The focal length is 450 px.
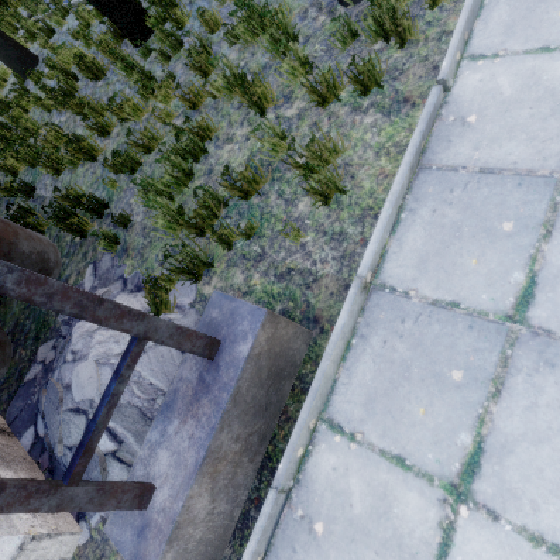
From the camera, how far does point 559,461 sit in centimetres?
228

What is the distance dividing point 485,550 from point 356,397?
3.49 feet

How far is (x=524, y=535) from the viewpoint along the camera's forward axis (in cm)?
227

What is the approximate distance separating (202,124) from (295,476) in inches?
151

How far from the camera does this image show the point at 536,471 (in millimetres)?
2323

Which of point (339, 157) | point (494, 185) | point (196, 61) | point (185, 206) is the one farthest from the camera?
point (196, 61)

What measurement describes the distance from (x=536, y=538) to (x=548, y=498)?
0.19 metres

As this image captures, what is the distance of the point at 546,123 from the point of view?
9.47ft

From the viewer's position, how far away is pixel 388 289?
10.4 ft

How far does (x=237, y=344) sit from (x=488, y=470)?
5.33ft

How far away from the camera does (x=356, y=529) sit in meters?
2.78

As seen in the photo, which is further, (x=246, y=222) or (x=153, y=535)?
(x=246, y=222)

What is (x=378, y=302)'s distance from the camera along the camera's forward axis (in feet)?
10.5

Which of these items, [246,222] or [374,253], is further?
[246,222]

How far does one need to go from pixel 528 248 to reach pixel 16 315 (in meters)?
6.59

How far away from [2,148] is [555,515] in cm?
1044

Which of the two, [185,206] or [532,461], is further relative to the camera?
[185,206]

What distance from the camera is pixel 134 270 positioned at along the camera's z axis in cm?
521

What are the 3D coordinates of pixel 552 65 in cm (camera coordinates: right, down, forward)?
(191, -151, 300)

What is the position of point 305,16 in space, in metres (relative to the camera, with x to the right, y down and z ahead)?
(0.30, -3.07, 5.02)

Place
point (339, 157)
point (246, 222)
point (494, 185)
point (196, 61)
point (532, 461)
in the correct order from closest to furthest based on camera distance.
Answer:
point (532, 461) → point (494, 185) → point (339, 157) → point (246, 222) → point (196, 61)

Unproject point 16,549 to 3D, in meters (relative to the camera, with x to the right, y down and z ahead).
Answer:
(-2.06, 2.09, 3.79)

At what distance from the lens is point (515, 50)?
10.5 feet
